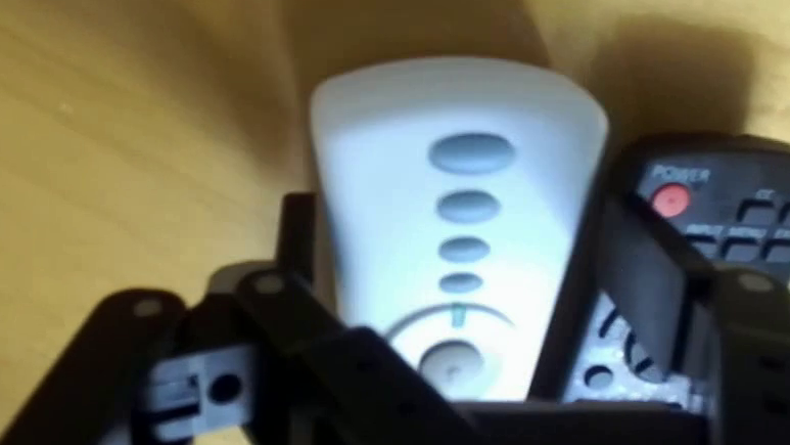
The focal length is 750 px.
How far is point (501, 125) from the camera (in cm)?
14.2
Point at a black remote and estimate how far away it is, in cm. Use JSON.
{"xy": [740, 190], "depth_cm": 16.2}
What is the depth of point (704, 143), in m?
0.159
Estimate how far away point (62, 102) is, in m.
0.164
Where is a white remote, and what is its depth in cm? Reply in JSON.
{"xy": [458, 139], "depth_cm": 14.2}
